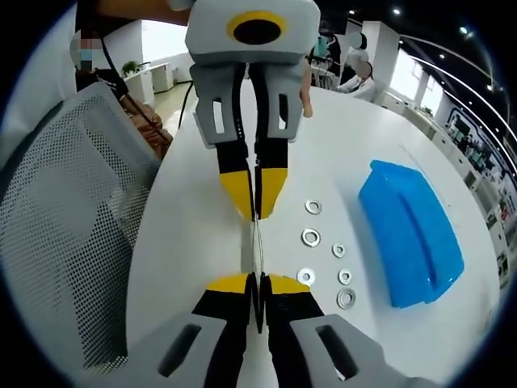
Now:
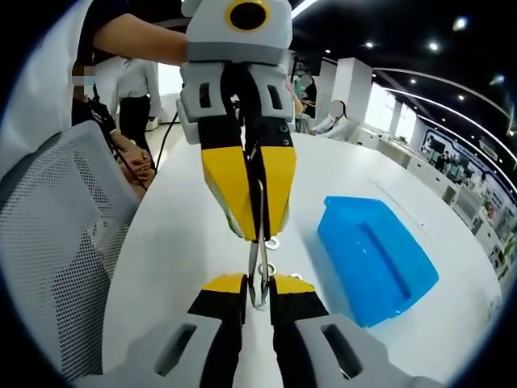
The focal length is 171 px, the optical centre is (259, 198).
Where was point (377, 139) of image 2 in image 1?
[403, 106]
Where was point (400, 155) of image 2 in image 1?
[425, 127]
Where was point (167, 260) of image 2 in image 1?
[197, 227]
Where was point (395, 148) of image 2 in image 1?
[420, 118]
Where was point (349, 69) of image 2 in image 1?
[375, 32]
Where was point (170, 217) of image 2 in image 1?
[197, 176]
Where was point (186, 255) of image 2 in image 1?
[219, 220]
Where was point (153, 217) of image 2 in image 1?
[177, 177]
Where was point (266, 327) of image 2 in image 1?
hidden
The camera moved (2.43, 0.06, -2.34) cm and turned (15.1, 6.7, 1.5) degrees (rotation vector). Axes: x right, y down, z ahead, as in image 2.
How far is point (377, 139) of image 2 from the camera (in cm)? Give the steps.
Match in image 1: (403, 106)
Lens distortion: too large to triangulate
Estimated depth ≈ 241.8 cm
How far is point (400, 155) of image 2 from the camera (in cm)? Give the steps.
Match in image 1: (425, 127)
Lens distortion: too large to triangulate
Estimated depth ≈ 217.1 cm
